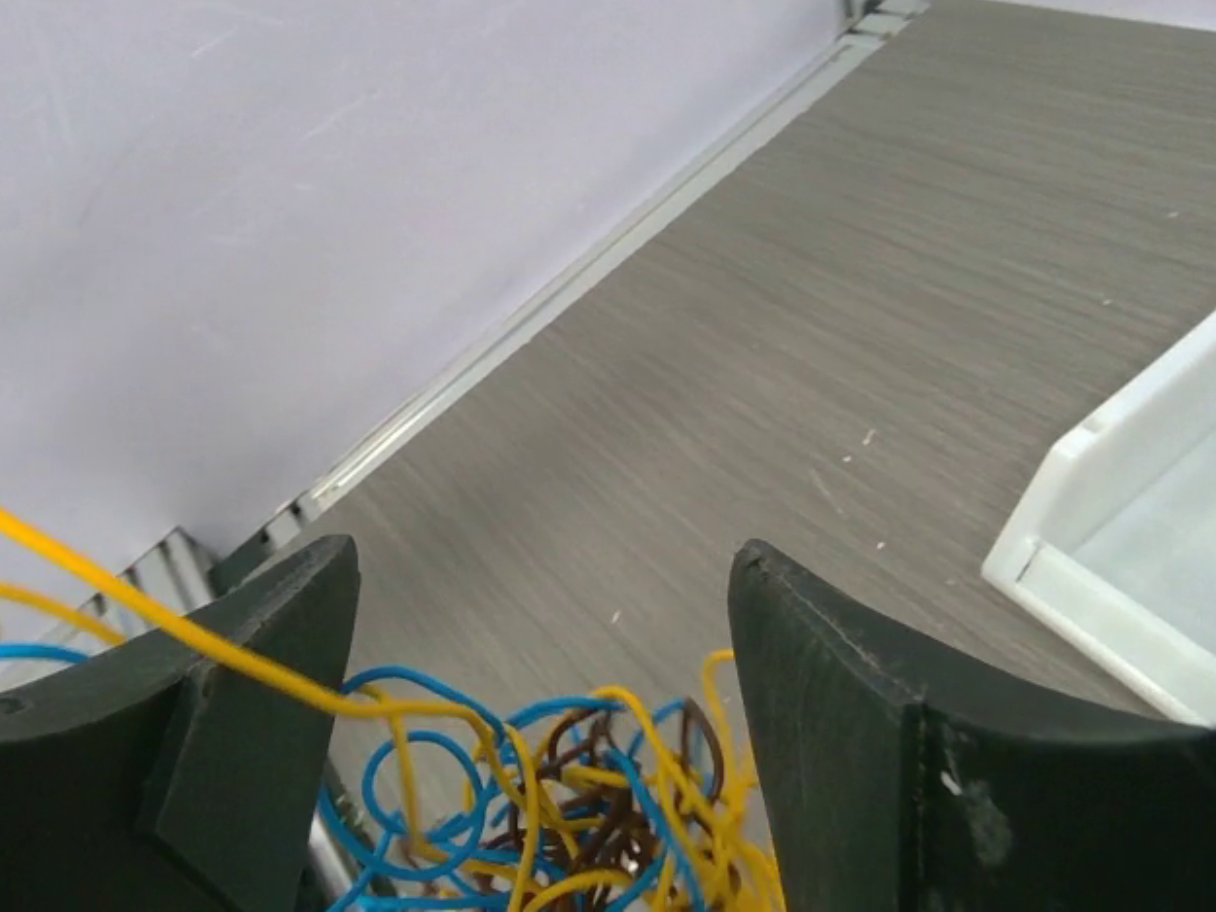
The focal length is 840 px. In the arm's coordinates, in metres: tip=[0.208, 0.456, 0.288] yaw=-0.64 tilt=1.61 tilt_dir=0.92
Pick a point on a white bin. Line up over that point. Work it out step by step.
White bin: pixel (1191, 551)
Spot straight below the gripper: below the picture
Offset right in the picture ≈ 0.194 m
Offset up in the picture ≈ 0.122 m
Picture right, in the arm's axes = (cos(yaw), sin(yaw)) = (cos(-0.64), sin(-0.64)) = (0.802, -0.597)
Picture up, in the arm's axes = (-sin(yaw), cos(yaw)) = (0.597, 0.802)
Move = offset right * picture right + offset up * picture up = 0.194 * (0.802, -0.597) + 0.122 * (0.597, 0.802) = (0.228, -0.018) m
New position = tip + move = (0.208, 0.456) + (0.228, -0.018) = (0.436, 0.438) m
Distance to move = sqrt(0.228^2 + (-0.018)^2) = 0.229 m
Lined up before the move (within 0.02 m)? 0.229 >= 0.02, so no
